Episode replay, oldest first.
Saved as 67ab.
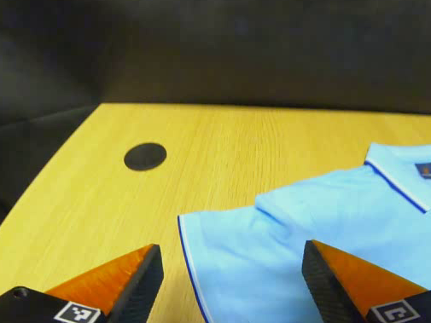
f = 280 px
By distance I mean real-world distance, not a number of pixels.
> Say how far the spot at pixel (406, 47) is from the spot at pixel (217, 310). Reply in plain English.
My estimate is 15.4 in.
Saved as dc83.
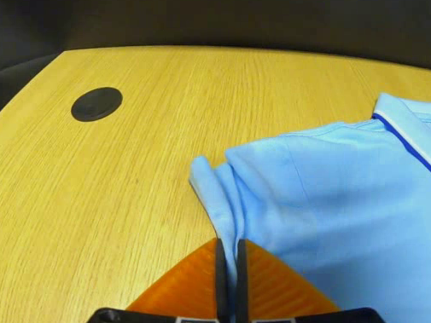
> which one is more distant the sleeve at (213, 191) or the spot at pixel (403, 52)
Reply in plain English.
The spot at pixel (403, 52) is deeper.
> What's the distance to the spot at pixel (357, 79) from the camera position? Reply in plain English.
About 9.8 in from the camera.
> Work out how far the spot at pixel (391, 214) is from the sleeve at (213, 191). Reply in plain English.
About 4.7 in.
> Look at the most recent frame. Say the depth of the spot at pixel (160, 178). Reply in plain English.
The camera is 6.8 in from the spot at pixel (160, 178).
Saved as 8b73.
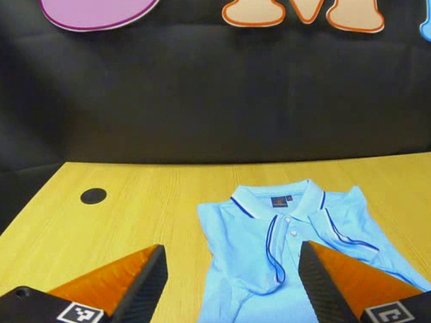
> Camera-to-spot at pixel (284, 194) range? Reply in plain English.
Roughly 17.7 in.
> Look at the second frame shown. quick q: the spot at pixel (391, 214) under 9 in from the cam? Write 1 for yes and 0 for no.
1
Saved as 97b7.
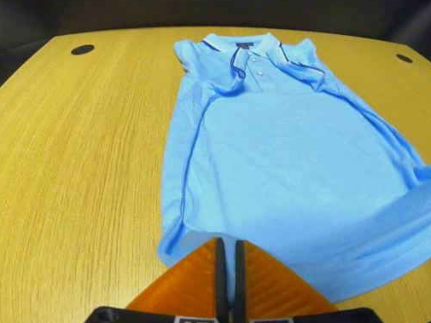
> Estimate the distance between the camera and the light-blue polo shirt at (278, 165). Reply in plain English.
Around 11.1 in.
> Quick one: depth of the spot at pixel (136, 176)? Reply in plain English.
I'd estimate 10.6 in.
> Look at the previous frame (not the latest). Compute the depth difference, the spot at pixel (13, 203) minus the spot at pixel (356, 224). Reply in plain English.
by 7.8 in
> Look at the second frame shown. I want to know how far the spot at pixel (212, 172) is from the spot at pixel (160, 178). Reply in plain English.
Roughly 1.3 in in a straight line.
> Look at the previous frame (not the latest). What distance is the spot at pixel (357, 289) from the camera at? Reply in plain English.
Around 3.6 in.
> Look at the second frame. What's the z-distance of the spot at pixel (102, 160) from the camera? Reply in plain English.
It's roughly 7.1 in from the lens.
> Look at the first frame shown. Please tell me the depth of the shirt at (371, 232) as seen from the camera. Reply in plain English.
It's 7.5 in away.
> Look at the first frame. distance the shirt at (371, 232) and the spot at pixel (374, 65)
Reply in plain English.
approx 9.9 in
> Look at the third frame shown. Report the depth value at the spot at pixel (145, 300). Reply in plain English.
4.2 in, roughly.
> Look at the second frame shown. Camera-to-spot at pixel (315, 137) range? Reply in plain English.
The spot at pixel (315, 137) sits about 7.7 in away.
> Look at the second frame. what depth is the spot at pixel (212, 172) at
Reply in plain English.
I'd estimate 6.9 in.
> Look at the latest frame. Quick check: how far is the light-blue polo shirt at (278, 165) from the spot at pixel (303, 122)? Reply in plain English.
Around 3.6 in, point to point.
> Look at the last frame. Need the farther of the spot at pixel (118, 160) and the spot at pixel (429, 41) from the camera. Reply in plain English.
Probably the spot at pixel (429, 41).
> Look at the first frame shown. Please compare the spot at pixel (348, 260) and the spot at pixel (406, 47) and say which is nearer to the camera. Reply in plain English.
The spot at pixel (348, 260), it seems.
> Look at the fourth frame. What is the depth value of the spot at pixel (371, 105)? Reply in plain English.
Estimated at 14.8 in.
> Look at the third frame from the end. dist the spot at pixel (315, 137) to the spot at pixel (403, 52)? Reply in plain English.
That's roughly 8.2 in.
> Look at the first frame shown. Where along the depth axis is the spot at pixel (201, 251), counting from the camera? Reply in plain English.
About 8.1 in.
